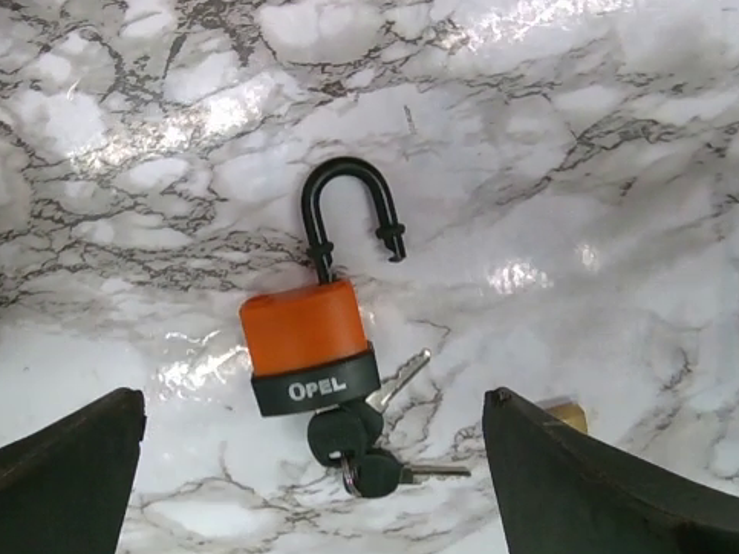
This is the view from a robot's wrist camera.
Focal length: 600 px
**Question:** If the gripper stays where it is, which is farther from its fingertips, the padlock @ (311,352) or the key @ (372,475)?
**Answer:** key

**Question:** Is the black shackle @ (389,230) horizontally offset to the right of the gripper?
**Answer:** yes

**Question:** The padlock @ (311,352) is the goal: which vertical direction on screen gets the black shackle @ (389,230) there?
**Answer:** down

